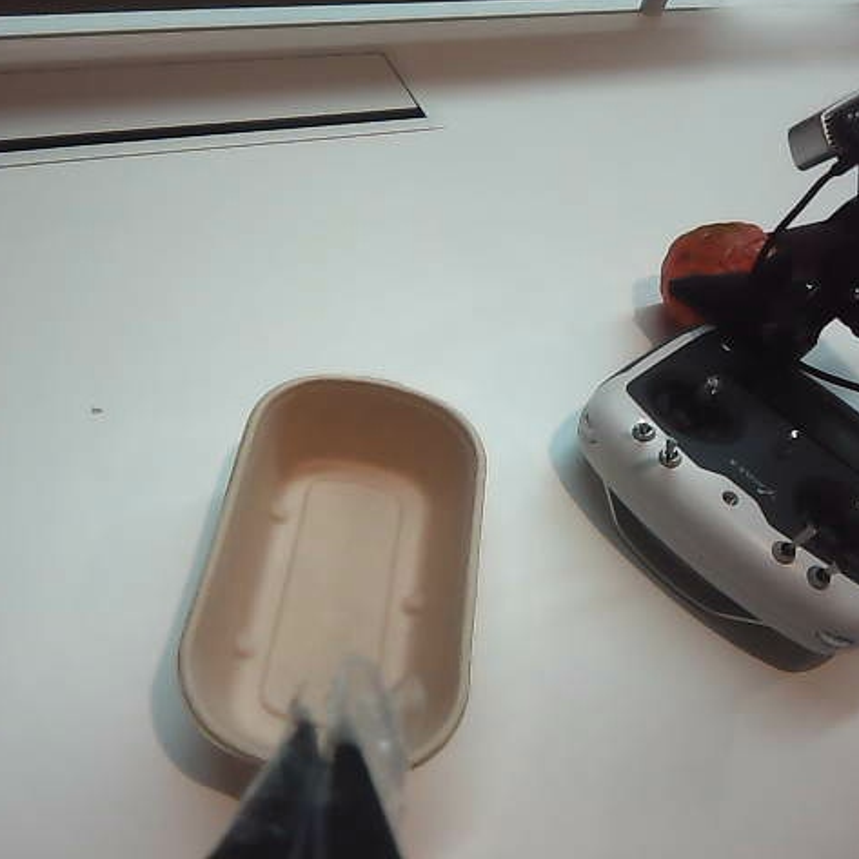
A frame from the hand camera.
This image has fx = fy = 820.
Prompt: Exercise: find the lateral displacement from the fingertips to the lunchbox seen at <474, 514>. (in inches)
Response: To be in line with the lunchbox seen at <474, 514>, the fingertips should slide 1.6 inches right.

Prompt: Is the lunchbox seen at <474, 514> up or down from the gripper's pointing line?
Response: For pointing at the lunchbox seen at <474, 514>, the required vertical shift in the gripper frame is down.

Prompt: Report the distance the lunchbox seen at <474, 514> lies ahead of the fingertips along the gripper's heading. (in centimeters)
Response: Projected onto the approach axis, the distance from the fingertips to the lunchbox seen at <474, 514> comes to 24.3 centimeters.

